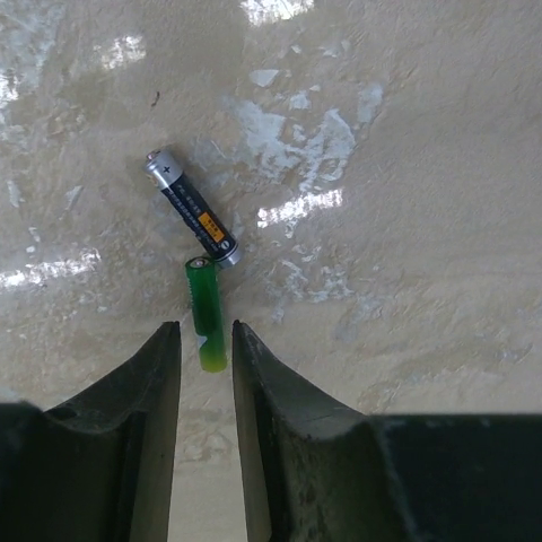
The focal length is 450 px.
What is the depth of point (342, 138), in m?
0.137
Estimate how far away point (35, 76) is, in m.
0.126
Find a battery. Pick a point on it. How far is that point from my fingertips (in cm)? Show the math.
Where the fingertips would meet: pixel (205, 331), depth ≈ 14.9 cm
Battery: pixel (162, 168), depth ≈ 13.1 cm
Ahead = object depth − fingertip depth = 13.1 − 14.9 = -1.8 cm
Right of the fingertips ≈ -1.3 cm
Down from the fingertips ≈ -5.0 cm
Distance = √(ahead² + right² + down²) = √((-1.8)² + (-1.3)² + (-5.0)²) = 5.5 cm
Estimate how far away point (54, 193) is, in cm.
14.2
